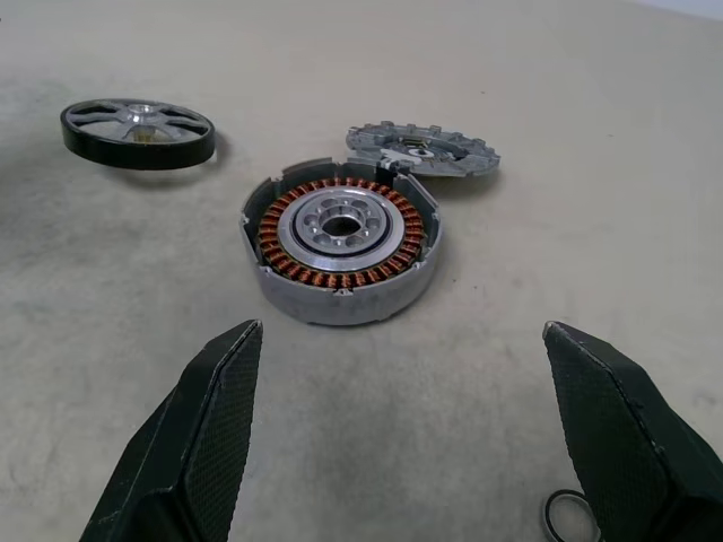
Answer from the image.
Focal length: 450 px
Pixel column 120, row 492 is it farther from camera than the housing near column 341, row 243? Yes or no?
no
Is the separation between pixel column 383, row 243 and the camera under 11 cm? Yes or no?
no
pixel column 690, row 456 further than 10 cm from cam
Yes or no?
no
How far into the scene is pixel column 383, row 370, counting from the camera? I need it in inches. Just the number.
6.7
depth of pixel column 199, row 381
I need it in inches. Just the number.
3.0
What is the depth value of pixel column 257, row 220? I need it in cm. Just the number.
20.3
